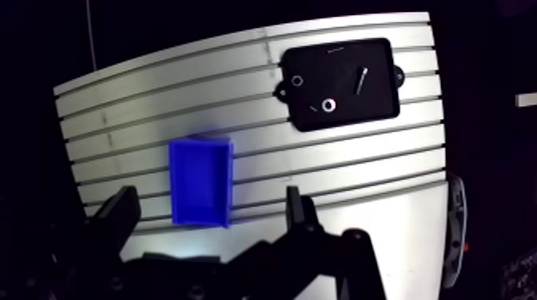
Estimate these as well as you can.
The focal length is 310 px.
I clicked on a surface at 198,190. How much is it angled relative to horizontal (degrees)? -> 3
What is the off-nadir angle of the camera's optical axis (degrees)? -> 11
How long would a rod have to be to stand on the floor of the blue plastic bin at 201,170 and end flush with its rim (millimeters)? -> 73
